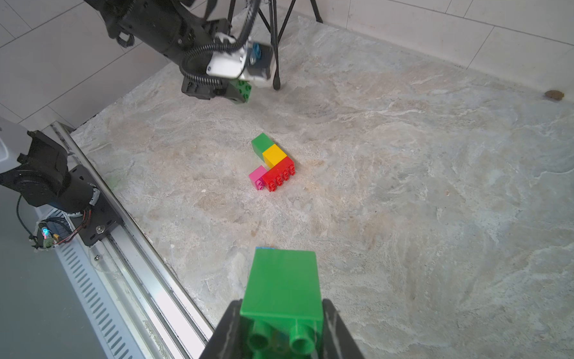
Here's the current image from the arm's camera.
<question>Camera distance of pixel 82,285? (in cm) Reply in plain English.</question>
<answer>The picture puts pixel 82,285 at a depth of 35.3cm.</answer>
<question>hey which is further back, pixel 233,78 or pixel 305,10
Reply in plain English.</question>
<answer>Out of pixel 233,78 and pixel 305,10, the one further from the camera is pixel 305,10.</answer>
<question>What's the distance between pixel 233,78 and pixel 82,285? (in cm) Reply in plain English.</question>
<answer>The direct distance between pixel 233,78 and pixel 82,285 works out to 40.9cm.</answer>
